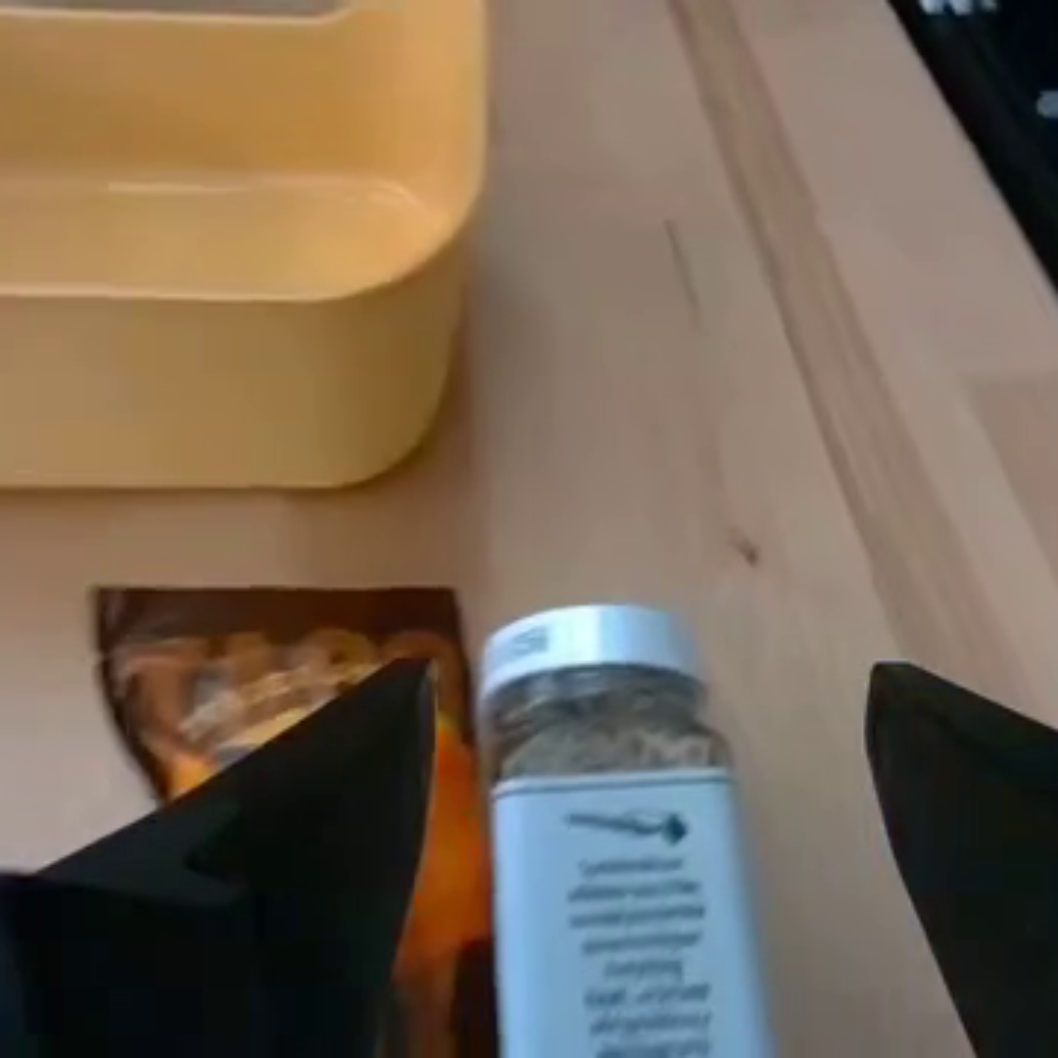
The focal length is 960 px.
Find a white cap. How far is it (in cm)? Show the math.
Location: (595, 642)
Opposite edges: (482, 658), (690, 638)
Size in pixels = sqrt((690 - 482)**2 + (658 - 638)**2) = 209 px
Real size ~ 4.0 cm
Distance from the camera = focal length * real size / size in pixels = 960 * 4.0 / 209 = 18.4 cm
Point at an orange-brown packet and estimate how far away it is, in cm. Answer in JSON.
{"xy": [277, 686], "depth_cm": 19.5}
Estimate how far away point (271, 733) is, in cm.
18.9
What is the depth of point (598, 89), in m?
0.34
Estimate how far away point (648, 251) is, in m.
0.30
